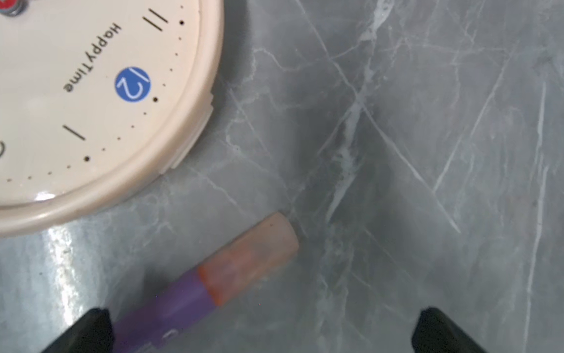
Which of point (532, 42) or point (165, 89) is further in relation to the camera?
point (532, 42)

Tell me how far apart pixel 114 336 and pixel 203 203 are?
0.050 metres

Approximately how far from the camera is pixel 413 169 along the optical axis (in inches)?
6.07

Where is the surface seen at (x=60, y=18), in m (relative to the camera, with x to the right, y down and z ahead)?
(-0.066, -0.044, 0.091)

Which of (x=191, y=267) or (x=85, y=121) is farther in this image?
(x=191, y=267)

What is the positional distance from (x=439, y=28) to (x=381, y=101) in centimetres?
5.1

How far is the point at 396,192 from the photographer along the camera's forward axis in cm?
15.1

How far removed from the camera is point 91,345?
84mm

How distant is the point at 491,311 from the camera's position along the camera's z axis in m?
0.160

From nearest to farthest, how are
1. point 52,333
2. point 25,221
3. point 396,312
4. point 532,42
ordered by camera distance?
point 25,221 < point 52,333 < point 396,312 < point 532,42

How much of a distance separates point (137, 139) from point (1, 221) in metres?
0.038

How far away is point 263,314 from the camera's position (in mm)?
134

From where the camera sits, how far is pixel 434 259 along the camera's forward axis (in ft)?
0.506

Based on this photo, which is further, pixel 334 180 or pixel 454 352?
pixel 334 180

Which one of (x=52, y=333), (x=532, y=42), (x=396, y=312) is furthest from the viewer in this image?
(x=532, y=42)

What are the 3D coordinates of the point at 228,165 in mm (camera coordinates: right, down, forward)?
(-22, -5, 133)

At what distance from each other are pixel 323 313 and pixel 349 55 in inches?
4.12

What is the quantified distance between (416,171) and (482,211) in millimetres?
38

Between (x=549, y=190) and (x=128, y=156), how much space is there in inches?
7.67

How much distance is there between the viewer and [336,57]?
0.148 metres

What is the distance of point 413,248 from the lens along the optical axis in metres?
0.152

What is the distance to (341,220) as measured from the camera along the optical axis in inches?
5.68

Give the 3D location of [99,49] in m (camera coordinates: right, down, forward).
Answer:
(-0.056, -0.036, 0.094)
